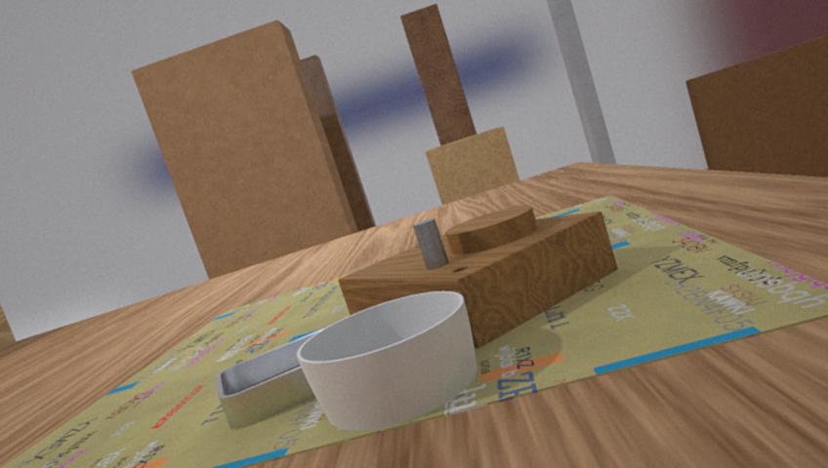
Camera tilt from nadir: 83°
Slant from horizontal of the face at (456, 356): 83°
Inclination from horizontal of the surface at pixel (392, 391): 83°
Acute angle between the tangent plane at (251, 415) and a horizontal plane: 90°
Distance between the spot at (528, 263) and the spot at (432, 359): 8.4 centimeters
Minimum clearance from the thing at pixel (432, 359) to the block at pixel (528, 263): 0.4 centimeters
